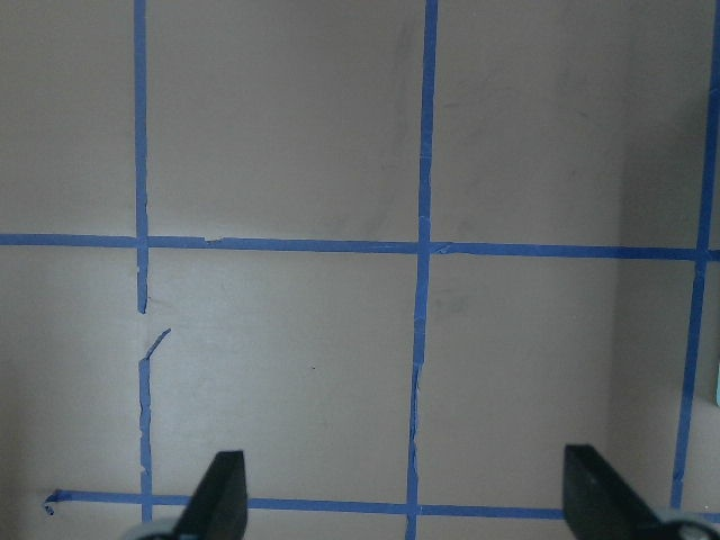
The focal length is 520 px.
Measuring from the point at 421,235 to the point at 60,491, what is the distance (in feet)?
1.34

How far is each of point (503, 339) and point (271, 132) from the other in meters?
0.27

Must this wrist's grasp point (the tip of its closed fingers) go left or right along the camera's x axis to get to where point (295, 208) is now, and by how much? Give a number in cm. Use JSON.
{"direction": "left", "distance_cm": 7.3}

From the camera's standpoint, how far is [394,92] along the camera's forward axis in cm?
43.6

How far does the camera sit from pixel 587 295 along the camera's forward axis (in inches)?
17.81

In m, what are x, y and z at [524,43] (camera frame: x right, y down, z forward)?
(0.131, -0.185, 0.430)

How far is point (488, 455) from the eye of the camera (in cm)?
47.0

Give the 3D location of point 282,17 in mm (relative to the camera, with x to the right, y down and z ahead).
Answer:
(-70, -207, 431)

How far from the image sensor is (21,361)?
18.47 inches

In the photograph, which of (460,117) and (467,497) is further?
(467,497)

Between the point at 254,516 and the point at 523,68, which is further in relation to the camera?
the point at 254,516

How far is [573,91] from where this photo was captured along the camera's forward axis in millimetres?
433

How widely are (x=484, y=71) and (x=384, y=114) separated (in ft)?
0.30

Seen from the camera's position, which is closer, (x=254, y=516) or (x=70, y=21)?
(x=70, y=21)

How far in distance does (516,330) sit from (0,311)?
0.46 meters

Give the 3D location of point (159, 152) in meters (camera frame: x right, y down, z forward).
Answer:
(-0.178, -0.098, 0.446)

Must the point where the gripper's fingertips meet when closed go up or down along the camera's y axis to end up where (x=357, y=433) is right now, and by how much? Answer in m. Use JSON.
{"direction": "down", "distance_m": 0.091}

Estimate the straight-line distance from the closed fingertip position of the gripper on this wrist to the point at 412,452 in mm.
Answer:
332

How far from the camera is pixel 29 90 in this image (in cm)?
44.2

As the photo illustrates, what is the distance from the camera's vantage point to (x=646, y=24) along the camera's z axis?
42.6 cm

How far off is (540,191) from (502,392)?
179mm

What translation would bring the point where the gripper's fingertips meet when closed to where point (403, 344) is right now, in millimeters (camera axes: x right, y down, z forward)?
(21, 9, 301)

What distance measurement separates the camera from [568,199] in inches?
17.46

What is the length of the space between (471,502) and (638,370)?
0.19m

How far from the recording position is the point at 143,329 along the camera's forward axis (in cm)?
46.4
